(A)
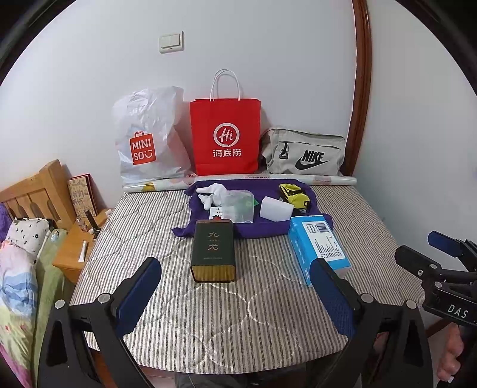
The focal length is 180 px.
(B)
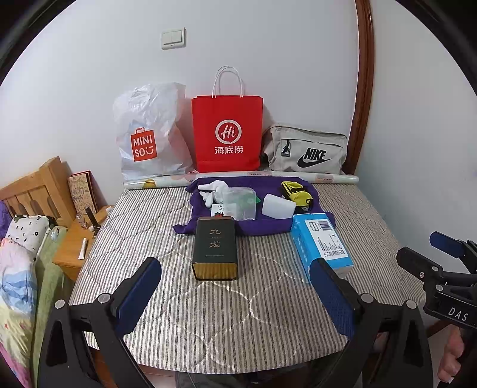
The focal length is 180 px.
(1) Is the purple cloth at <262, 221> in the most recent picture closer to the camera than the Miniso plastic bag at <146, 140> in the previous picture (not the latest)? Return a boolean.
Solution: true
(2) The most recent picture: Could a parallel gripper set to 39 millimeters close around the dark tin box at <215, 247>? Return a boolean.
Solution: false
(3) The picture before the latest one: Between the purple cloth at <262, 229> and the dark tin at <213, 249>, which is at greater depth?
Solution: purple cloth
